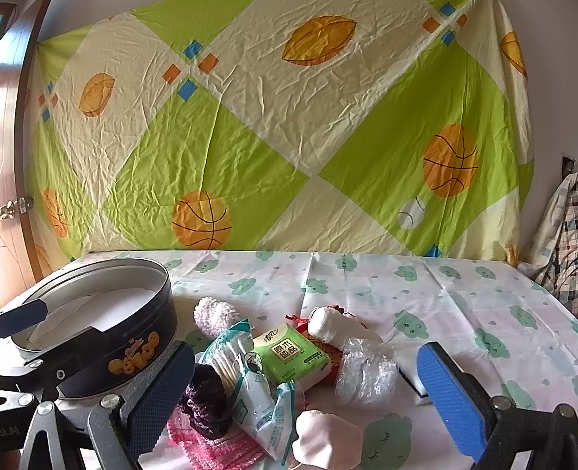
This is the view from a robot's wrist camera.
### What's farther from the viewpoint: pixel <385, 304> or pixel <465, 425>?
pixel <385, 304>

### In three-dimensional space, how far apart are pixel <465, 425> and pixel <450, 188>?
about 21.6 inches

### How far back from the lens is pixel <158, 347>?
about 10.6 inches

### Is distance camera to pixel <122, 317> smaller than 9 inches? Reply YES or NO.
NO

